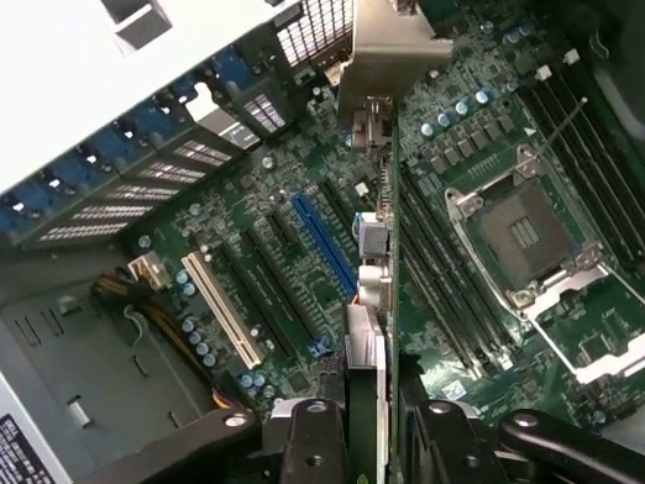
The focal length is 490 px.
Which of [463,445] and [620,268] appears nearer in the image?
[463,445]

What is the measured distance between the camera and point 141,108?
20.5 centimetres

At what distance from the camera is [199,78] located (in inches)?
8.49

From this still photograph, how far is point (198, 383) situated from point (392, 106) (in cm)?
25.7

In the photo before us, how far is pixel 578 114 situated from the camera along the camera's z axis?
12.20 inches

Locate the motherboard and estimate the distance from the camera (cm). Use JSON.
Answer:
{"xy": [540, 136], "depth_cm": 31.6}

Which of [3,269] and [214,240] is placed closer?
[3,269]

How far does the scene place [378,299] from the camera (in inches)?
5.99

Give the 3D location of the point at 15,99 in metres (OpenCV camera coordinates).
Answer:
(-0.222, -0.103, 0.353)

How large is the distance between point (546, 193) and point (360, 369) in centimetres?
23.6

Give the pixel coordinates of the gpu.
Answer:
[372,245]

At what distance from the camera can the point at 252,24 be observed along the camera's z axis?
0.176 m

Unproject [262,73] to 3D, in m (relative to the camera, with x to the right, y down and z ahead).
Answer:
(-0.027, -0.076, 0.217)

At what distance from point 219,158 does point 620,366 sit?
26.7 cm

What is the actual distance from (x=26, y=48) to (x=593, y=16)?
0.383 meters

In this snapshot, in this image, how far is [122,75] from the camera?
0.179 metres

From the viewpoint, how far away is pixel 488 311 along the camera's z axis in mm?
321

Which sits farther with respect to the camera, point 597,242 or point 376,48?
point 597,242

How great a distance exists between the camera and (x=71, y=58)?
350 millimetres
